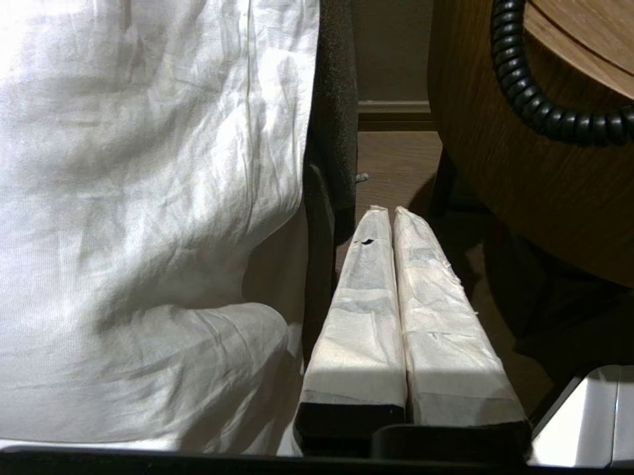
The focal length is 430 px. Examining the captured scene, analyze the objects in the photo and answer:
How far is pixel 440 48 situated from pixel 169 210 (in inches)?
8.91

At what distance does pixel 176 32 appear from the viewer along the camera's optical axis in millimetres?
205

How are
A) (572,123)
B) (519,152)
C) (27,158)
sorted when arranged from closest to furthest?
(27,158) < (572,123) < (519,152)

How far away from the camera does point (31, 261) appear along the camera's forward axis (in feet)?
0.488

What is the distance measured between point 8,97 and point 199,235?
0.259 feet

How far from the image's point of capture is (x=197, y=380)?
0.620ft

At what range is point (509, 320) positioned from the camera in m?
0.721

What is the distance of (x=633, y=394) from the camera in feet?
1.388

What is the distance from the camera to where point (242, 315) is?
0.779 feet

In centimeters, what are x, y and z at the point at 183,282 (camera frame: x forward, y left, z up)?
(19.4, 5.8, -1.9)

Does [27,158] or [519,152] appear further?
[519,152]

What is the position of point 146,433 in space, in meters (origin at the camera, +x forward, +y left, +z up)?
(0.174, 0.067, -0.077)

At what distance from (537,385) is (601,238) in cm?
52.6

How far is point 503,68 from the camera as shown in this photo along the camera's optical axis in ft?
0.648

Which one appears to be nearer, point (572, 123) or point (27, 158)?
point (27, 158)

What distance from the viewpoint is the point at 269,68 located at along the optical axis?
244mm

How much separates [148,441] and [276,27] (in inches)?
8.27

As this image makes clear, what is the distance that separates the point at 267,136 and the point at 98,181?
99 mm

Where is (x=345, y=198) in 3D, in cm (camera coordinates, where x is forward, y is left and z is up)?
(71.4, -4.9, 6.5)

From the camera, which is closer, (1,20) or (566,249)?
(1,20)

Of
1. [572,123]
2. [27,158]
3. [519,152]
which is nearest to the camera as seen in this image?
[27,158]

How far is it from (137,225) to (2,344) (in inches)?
2.24

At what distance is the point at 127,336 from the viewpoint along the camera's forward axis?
0.543 ft
